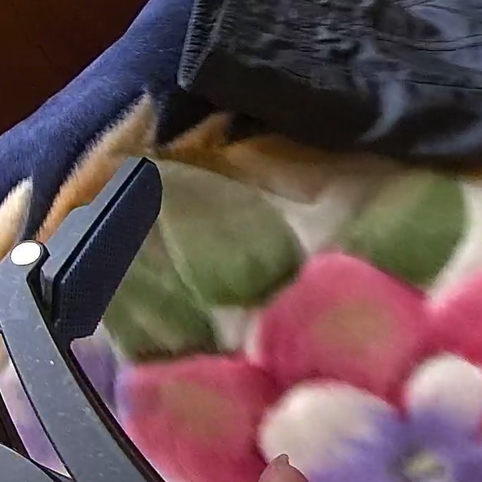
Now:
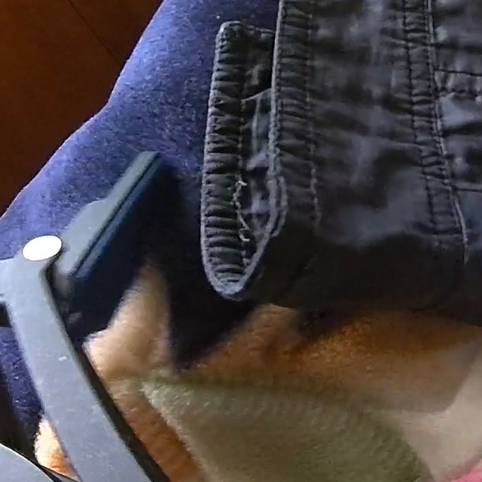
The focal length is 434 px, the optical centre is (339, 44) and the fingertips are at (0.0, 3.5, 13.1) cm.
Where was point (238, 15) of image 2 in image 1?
out of view
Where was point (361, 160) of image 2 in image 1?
[263, 40]
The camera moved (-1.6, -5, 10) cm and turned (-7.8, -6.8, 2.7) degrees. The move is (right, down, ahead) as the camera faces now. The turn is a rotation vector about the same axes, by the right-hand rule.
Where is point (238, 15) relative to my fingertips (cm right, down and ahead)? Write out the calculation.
Same point in image 1: out of view, so can't triangulate
Depth by eye ≈ 14.3 cm
Right of the camera = (x - centre x) · depth / focal length = (238 - 339) · 14.3 / 434 = -3.3 cm
Down from the camera = (y - centre y) · depth / focal length = (15 - 44) · 14.3 / 434 = -1.0 cm
From the fingertips = (right, down, depth) - fingertips = (-3.3, -1.0, 14.3) - (0.0, 3.5, 13.1) = (-3.3, -4.5, 1.2) cm
Between the fingers? no
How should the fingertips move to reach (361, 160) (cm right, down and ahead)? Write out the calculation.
Same point in image 1: (263, 40)
Lens distortion: small
With the camera's turn undone = (263, 40) rotated by (7.8, 6.8, -2.7) degrees = (313, -17)
Parallax in y = -17 - 160 = -177 px
Pixels from centre = -17 - 44 = -61 px
Depth = (focal length · move down - pixels from centre · move ahead) / parallax = (434 · (-5) - (-61) · 10) / (-177) = (-2170 - (-610)) / (-177) = -1560 / (-177) = 8.8 cm
Right of the camera = (x - centre x) · depth / focal length = (361 - 339) · 8.8 / 434 = 0.4 cm
Down from the camera = (y - centre y) · depth / focal length = (160 - 44) · 8.8 / 434 = 2.4 cm
From the fingertips = (right, down, depth) - fingertips = (0.4, 2.4, 8.8) - (0.0, 3.5, 13.1) = (0.4, -1.1, -4.3) cm
Between the fingers? no
